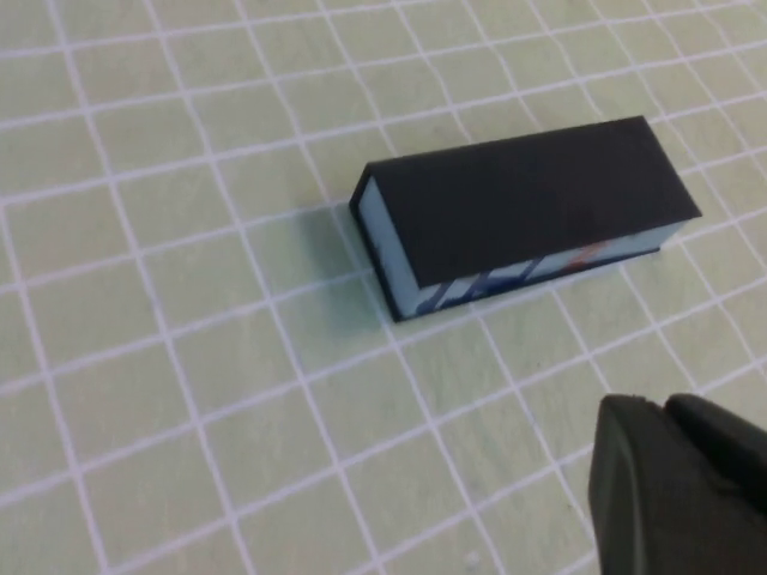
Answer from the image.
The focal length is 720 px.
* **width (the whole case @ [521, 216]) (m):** 0.074
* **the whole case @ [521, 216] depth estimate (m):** 0.343
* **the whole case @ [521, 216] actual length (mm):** 168
